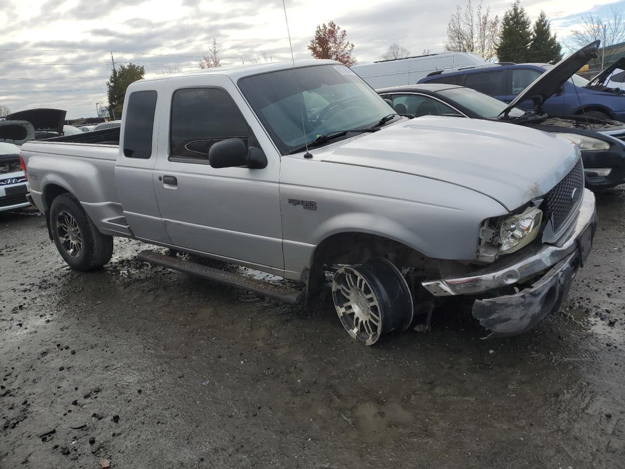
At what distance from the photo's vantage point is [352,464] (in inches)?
97.0

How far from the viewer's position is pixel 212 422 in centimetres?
291

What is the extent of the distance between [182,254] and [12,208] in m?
5.03

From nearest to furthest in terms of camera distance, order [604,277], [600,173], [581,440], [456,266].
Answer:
[581,440], [456,266], [604,277], [600,173]

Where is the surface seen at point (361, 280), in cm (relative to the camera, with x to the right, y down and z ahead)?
(33, 31, 333)

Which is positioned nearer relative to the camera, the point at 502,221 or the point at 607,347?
the point at 502,221

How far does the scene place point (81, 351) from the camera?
3.96 meters

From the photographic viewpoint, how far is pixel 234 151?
326 centimetres

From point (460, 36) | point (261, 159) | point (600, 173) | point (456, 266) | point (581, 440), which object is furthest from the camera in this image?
point (460, 36)

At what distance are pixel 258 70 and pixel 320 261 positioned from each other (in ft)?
5.32

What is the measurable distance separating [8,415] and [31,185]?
3.35m

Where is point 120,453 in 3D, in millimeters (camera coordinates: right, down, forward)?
(-1067, 1216, 2742)

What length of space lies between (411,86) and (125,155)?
439 centimetres

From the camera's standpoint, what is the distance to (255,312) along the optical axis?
14.1ft

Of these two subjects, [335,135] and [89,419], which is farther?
[335,135]

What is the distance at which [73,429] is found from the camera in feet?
9.79

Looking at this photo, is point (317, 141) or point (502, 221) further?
point (317, 141)

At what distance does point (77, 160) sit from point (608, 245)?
5483 mm

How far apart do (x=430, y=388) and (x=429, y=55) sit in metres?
12.7

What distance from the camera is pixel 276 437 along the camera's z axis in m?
2.72

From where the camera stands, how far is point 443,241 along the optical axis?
2734 mm

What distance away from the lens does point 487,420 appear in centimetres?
266

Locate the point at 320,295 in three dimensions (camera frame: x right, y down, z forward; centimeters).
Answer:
(6, 45, 365)
